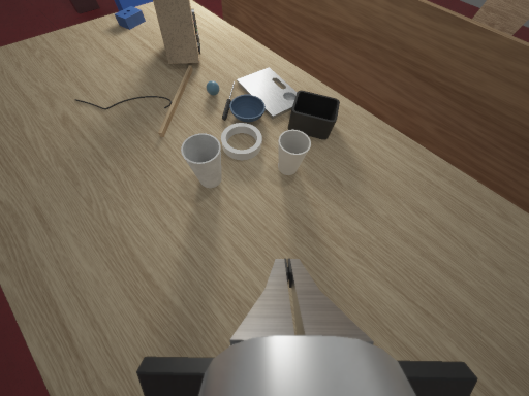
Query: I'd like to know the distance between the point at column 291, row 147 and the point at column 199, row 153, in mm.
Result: 204
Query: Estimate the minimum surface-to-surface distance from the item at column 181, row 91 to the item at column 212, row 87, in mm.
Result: 68
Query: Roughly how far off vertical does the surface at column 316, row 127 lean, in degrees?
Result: 0
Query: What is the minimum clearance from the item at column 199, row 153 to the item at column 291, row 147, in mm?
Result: 116
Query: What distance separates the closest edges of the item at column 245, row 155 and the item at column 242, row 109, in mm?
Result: 10
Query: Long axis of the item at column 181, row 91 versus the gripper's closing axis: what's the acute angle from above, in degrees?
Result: 84
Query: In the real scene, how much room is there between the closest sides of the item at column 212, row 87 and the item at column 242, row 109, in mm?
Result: 65
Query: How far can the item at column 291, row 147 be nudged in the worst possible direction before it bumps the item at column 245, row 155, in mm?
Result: 55
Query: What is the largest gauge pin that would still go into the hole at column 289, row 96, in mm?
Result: 38
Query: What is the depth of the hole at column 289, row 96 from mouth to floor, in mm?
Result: 9
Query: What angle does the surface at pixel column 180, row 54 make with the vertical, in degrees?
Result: 28
